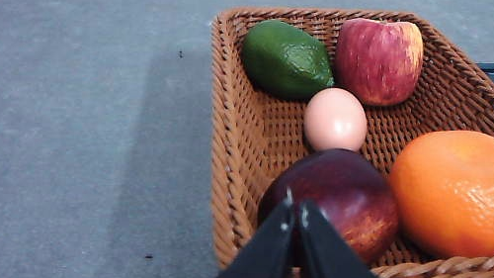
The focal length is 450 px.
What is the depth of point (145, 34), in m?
0.486
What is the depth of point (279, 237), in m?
0.102
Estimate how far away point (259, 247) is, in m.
0.097
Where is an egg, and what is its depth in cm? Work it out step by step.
Pixel: (334, 122)
Endpoints: (304, 118), (365, 120)
Size in the image = sqrt((365 - 304)**2 + (120 - 118)**2) = 61 px
True size ~ 4.1 cm
Distance from the camera = focal length * true size / size in the image = 450 * 4.1 / 61 = 30.2 cm
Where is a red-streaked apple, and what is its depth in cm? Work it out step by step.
Pixel: (378, 54)
Endpoints: (335, 59), (421, 66)
Size in the image = sqrt((421 - 335)**2 + (66 - 59)**2) = 86 px
True size ~ 6.8 cm
Distance from the camera = focal length * true size / size in the image = 450 * 6.8 / 86 = 35.6 cm
